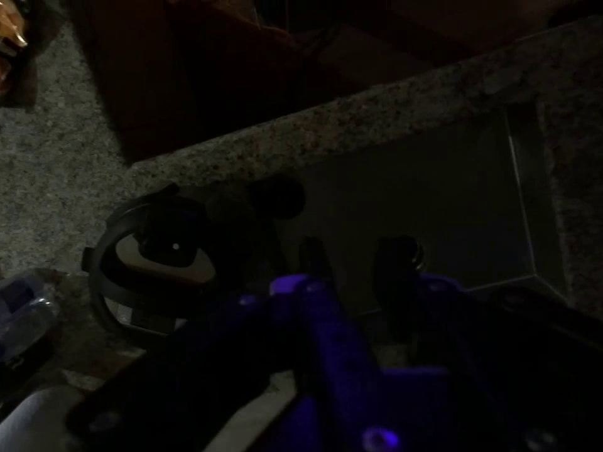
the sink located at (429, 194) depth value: 976 millimeters.
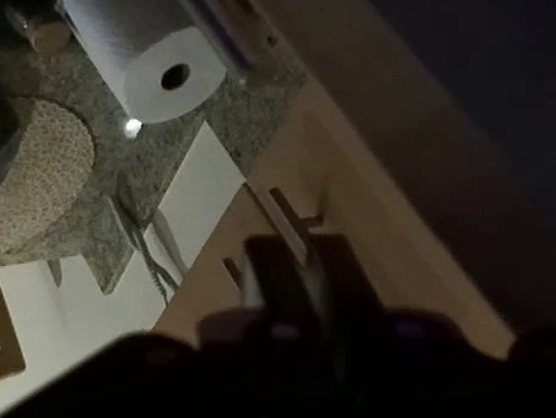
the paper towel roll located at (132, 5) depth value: 1065 millimeters.
